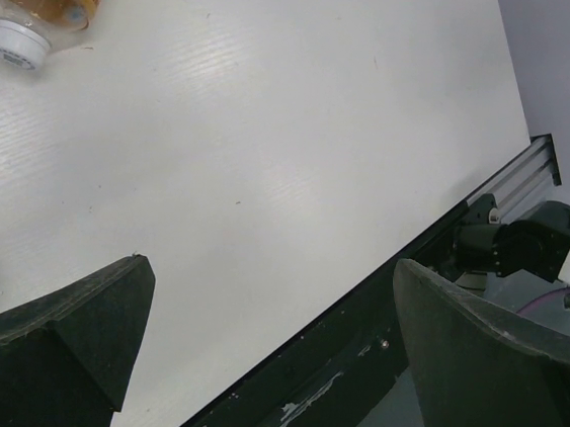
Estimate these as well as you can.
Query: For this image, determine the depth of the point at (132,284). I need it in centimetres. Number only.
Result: 12.9
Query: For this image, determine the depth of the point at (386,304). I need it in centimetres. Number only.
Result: 50.9
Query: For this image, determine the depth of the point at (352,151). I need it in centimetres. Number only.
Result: 47.8
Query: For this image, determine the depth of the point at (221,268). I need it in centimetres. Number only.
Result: 38.8
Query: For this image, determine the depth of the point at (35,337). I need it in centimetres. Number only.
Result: 8.2
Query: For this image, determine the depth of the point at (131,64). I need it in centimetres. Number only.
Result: 34.2
